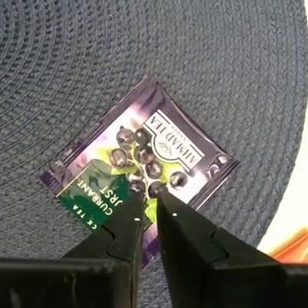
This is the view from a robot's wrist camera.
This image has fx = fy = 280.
the point at (240, 188) rearward offset from the point at (14, 96): 24 mm
the orange sachet seen at (299, 247) rearward offset from the point at (2, 177): 36 mm
the point at (297, 232) rearward offset from the point at (56, 243): 35 mm
